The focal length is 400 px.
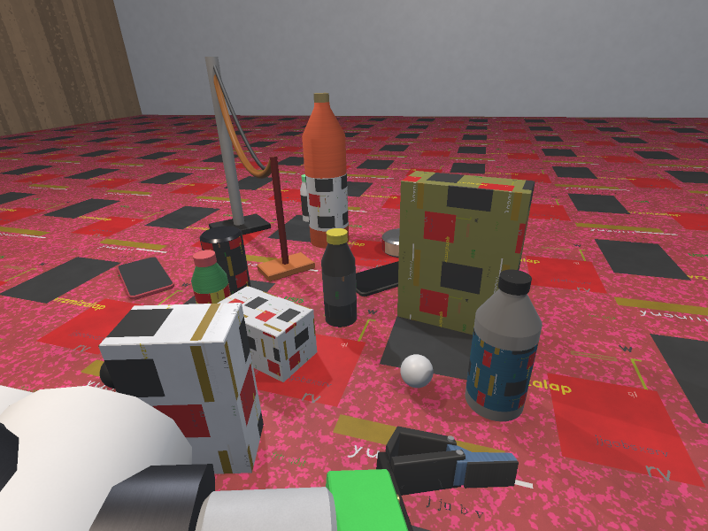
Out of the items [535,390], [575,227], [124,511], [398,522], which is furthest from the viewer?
[575,227]

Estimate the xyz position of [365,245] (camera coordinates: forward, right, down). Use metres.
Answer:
(0.878, 0.027, -0.044)

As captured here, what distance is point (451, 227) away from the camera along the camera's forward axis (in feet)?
1.719

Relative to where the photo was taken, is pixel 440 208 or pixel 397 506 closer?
pixel 397 506

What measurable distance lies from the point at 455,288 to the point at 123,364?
0.410 metres

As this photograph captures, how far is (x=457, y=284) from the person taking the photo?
0.556 metres

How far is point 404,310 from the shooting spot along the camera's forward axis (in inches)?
24.25

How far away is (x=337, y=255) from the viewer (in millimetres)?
558

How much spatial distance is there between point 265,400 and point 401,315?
0.811 ft

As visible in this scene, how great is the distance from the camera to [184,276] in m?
0.769

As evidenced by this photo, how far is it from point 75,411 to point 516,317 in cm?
35.4

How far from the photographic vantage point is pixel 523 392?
0.426 metres

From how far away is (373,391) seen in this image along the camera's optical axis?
484mm

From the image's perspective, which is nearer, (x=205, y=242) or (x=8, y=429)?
(x=8, y=429)

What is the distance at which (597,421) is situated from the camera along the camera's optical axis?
43.5cm

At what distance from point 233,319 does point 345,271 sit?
241 mm

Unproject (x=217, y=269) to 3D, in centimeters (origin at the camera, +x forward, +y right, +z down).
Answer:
(56.6, -19.5, 0.6)
